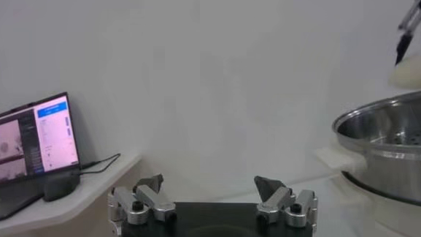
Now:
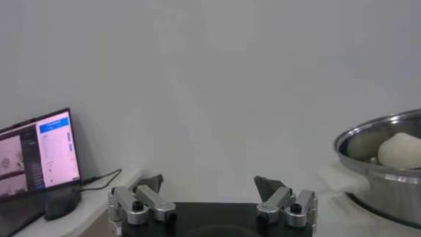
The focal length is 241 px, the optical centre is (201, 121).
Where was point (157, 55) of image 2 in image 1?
[156, 38]
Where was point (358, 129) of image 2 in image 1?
[358, 112]
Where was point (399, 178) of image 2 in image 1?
[397, 155]
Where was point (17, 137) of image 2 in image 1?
[15, 121]
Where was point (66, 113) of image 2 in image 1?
[64, 98]
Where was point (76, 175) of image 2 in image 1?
[75, 160]
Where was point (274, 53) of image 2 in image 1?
[274, 35]
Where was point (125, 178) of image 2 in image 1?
[124, 161]
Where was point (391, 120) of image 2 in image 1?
[391, 102]
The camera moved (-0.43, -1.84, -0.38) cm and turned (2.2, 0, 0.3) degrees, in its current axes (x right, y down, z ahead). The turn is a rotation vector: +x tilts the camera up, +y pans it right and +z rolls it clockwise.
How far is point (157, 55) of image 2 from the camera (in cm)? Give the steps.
Same point in image 1: (156, 38)
Lens distortion: small
Without the rotation = (156, 38) rotated by (-2.2, 0, -0.3) degrees = (156, 48)
Disparity in y = 48 - 55 = -7 px, too small to triangulate
Depth by eye ≈ 70.8 cm
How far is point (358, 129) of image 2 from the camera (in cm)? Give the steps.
Same point in image 1: (358, 112)
Lens distortion: small
Without the rotation = (358, 112) rotated by (-2.2, 0, -0.3) degrees = (358, 120)
Disparity in y = 120 - 129 = -9 px, too small to triangulate
Depth by eye ≈ 47.6 cm
